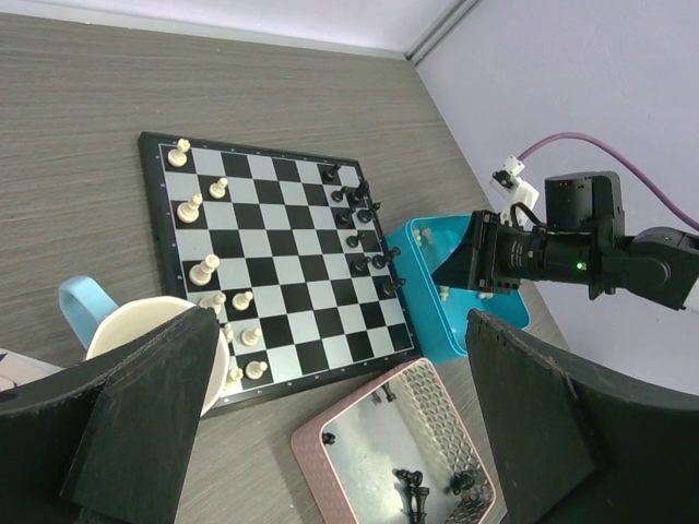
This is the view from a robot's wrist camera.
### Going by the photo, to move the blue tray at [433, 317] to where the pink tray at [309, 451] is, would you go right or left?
left

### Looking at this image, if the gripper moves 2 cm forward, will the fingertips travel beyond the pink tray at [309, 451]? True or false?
False.

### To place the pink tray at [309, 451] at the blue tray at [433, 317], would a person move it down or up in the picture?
up

